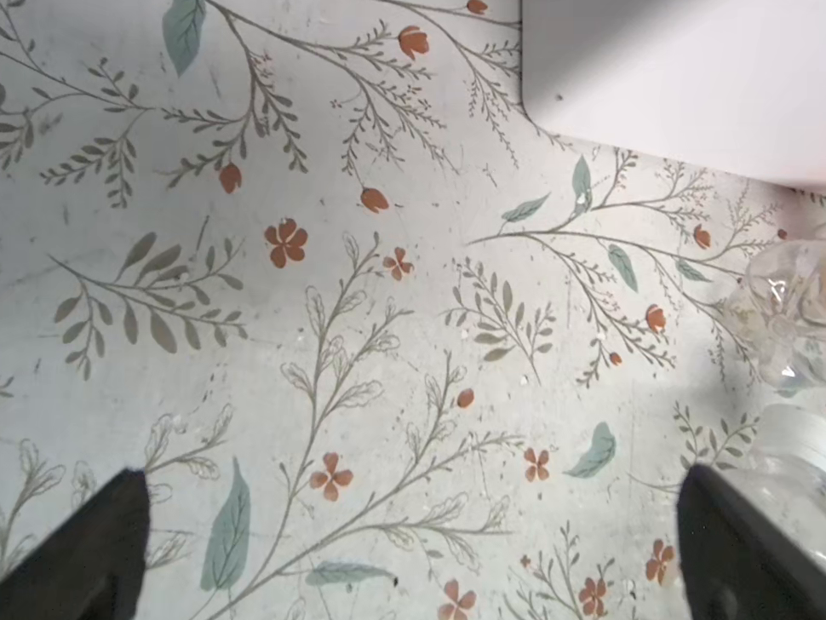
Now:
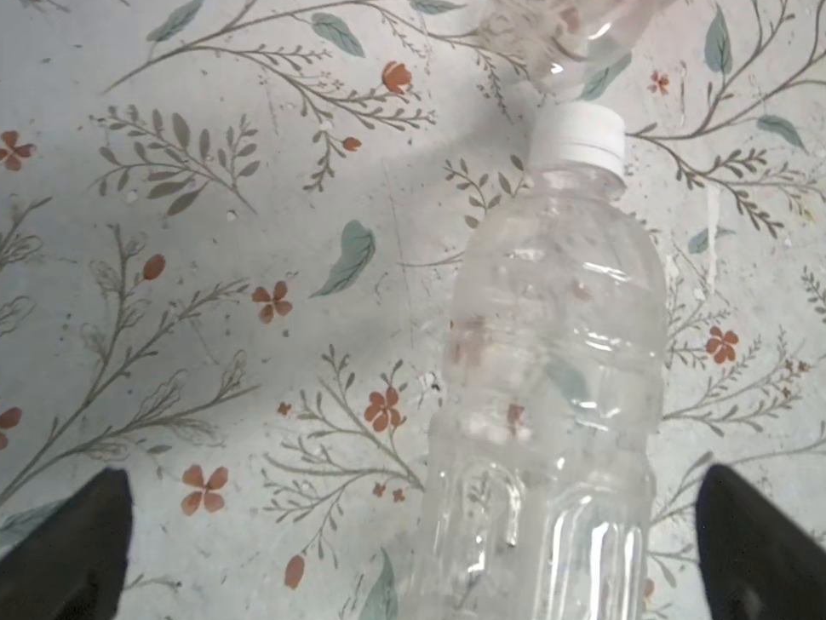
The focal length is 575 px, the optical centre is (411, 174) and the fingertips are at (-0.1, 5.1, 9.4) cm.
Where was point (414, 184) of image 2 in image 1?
[651, 411]
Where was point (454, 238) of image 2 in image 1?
[670, 470]
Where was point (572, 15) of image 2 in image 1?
out of view
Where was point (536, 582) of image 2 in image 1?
out of view
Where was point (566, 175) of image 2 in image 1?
[783, 465]
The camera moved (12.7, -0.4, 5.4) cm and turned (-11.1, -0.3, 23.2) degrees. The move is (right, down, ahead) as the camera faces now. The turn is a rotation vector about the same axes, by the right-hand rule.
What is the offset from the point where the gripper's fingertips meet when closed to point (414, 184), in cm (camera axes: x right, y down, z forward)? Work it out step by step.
Same point in image 1: (651, 411)
Lens distortion: small
With the camera's turn undone = (651, 411) rotated by (11.1, 0.3, -23.2) degrees = (694, 185)
Shift in x = 694 − 414 = 280 px
Pixels from centre = 694 − 411 = 283 px
Depth = (focal length × move right − pixels from centre × move ahead) / shift = (575 × 12.7 − 283 × 5.4) / 280 = (7302.5 − 1528.2) / 280 = 5774.3 / 280 = 20.6 cm
Right of the camera = (x − centre x) × depth / focal length = (414 − 411) × 20.6 / 575 = 0.1 cm
Down from the camera = (y − centre y) × depth / focal length = (184 − 174) × 20.6 / 575 = 0.4 cm
Offset = (right, down, depth) − fingertips = (0.1, 0.4, 20.6) − (-0.1, 5.1, 9.4) = (0.2, -4.7, 11.2) cm
Between the fingers? no
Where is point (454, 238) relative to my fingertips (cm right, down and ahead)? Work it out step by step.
Same point in image 1: (670, 470)
Lens distortion: small
With the camera's turn undone = (670, 470) rotated by (11.1, 0.3, -23.2) degrees = (728, 228)
Shift in x = 728 − 454 = 274 px
Pixels from centre = 728 − 411 = 317 px
Depth = (focal length × move right − pixels from centre × move ahead) / shift = (575 × 12.7 − 317 × 5.4) / 274 = (7302.5 − 1711.8) / 274 = 5590.7 / 274 = 20.4 cm
Right of the camera ≈ 1.5 cm
Down from the camera ≈ 2.1 cm
Offset = (right, down, depth) − fingertips = (1.5, 2.1, 20.4) − (-0.1, 5.1, 9.4) = (1.6, -3.0, 11.0) cm
Between the fingers? no
